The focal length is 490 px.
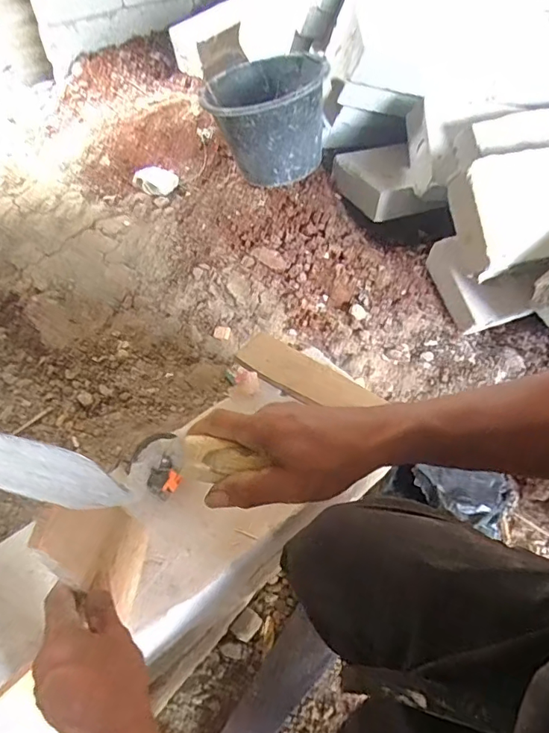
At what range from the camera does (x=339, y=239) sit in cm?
108.1

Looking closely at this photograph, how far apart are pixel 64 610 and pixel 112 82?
6.183 ft

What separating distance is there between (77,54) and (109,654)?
2.10m

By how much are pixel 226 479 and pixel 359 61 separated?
38.36 inches

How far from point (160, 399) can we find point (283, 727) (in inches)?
22.70

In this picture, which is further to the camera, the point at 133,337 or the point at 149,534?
the point at 133,337

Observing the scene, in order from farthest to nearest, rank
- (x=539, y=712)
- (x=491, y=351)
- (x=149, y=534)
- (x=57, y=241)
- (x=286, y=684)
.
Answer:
(x=57, y=241), (x=491, y=351), (x=286, y=684), (x=149, y=534), (x=539, y=712)

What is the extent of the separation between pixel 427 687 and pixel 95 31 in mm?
2181

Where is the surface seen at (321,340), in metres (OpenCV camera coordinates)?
(0.097, -0.055, 1.027)

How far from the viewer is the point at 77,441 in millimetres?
921

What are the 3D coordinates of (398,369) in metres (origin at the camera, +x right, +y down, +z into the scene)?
(0.249, 0.005, 0.985)

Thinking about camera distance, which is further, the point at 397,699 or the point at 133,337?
the point at 133,337

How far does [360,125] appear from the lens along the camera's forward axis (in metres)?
1.17

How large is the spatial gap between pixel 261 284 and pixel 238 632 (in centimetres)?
68.1

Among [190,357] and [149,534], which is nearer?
[149,534]

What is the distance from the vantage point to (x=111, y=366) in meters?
1.03

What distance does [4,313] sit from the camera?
1.13 metres

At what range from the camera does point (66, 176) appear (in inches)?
55.87

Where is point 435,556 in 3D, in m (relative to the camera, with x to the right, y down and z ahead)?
(0.151, 0.177, 0.460)

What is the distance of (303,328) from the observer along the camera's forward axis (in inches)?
41.04

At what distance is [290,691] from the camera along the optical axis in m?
0.67

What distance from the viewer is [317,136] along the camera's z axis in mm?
1079

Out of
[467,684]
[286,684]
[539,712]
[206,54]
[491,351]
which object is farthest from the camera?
[206,54]
